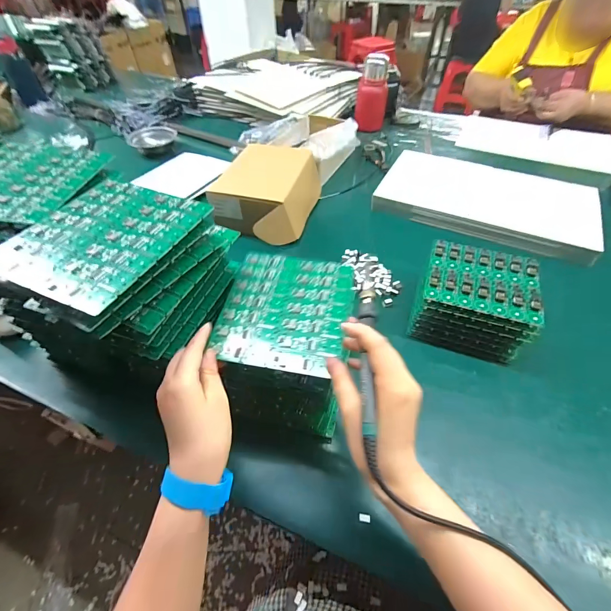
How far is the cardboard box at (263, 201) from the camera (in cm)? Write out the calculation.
Endpoints: (205, 194), (320, 194)
Actual size ≈ 24.2 cm
Size in the image = 320 - 205 = 115 px
Focal length ≈ 320 px
Distance from the camera = focal length × actual size / size in the image = 320 × 24.2 / 115 = 67.3 cm
